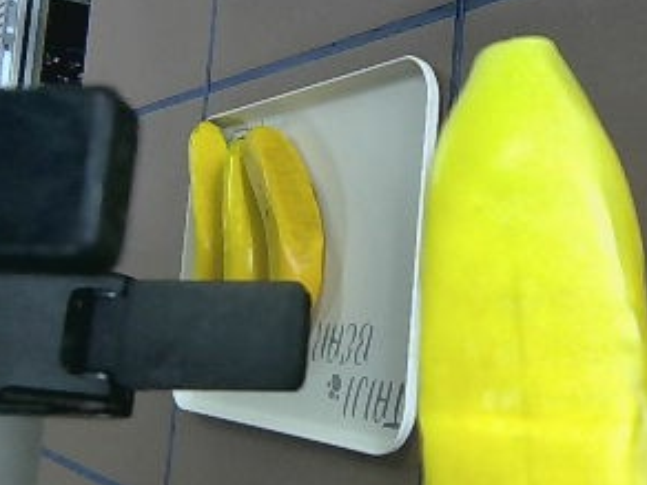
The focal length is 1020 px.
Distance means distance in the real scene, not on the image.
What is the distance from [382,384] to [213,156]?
0.316 meters

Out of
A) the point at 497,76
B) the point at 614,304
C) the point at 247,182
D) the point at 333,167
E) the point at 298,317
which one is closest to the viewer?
the point at 614,304

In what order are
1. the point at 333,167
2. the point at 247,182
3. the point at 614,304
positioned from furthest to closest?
the point at 247,182, the point at 333,167, the point at 614,304

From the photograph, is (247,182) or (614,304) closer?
(614,304)

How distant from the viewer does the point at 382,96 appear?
734mm

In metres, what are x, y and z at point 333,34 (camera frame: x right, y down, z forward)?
(0.008, -0.163, 0.810)

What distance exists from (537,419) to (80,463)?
1.121 metres

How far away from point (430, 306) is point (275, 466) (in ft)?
2.226

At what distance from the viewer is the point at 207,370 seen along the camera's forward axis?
23.6 cm

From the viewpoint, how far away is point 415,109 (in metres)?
0.693

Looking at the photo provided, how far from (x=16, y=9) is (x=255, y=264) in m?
1.303

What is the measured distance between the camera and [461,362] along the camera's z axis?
0.142 metres

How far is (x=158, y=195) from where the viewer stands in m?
1.085

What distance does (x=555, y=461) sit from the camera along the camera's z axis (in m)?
0.133

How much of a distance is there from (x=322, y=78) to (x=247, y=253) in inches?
5.91

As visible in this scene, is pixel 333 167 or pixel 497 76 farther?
pixel 333 167

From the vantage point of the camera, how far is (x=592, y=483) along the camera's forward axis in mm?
131

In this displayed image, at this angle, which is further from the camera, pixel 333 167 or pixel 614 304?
pixel 333 167

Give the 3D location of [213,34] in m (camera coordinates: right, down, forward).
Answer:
(-0.104, -0.202, 1.015)

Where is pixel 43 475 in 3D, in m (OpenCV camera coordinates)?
(-0.334, 0.282, 1.307)

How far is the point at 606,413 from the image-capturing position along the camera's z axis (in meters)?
0.133

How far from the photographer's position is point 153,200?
1.097 meters
